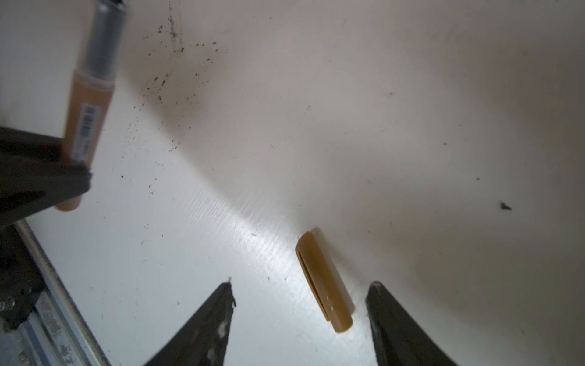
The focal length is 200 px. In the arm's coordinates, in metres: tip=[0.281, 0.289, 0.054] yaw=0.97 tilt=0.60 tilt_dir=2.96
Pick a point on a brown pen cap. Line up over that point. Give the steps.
Brown pen cap: pixel (311, 258)
Spot straight below the gripper: (314, 268)
Offset right in the image ≈ -0.001 m
Offset up in the image ≈ 0.005 m
Image right, in the arm's axes = (cos(yaw), sin(yaw)) = (cos(0.97), sin(0.97)) = (0.565, 0.825)
Image up, in the arm's axes = (-sin(yaw), cos(yaw)) = (-0.825, 0.565)
Move = offset right × image right + offset up × image up = -0.001 × (0.565, 0.825) + 0.005 × (-0.825, 0.565) = (-0.005, 0.002) m
Goal = tip + move = (0.281, 0.289) + (-0.005, 0.002) = (0.276, 0.291) m
Length of the move = √((-0.005)² + 0.002²) = 0.005 m
Lined up before moving (within 0.02 m)? 0.005 < 0.02, so yes
